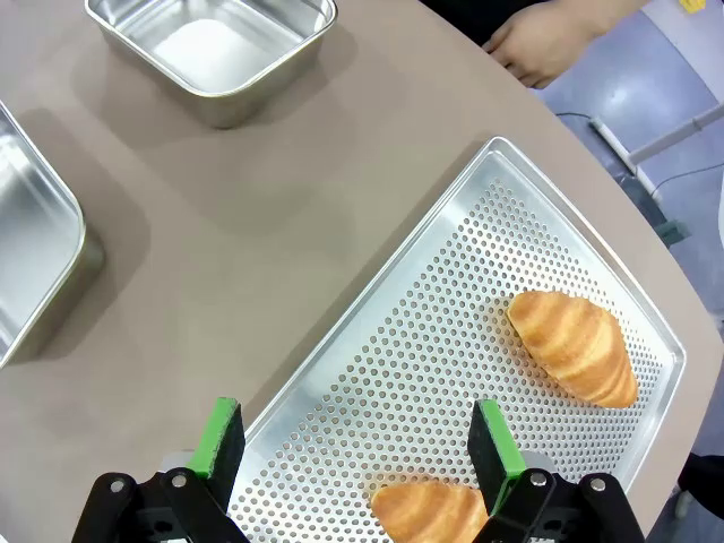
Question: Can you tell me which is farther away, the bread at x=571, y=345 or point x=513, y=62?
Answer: My answer is point x=513, y=62.

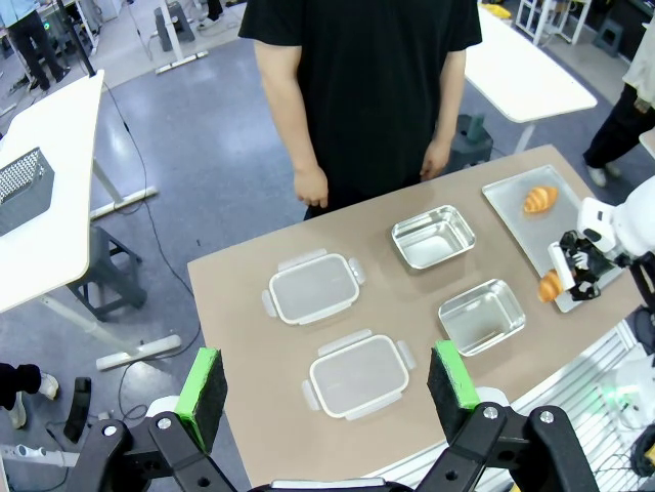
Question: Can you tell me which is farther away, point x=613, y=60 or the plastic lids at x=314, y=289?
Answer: My answer is point x=613, y=60.

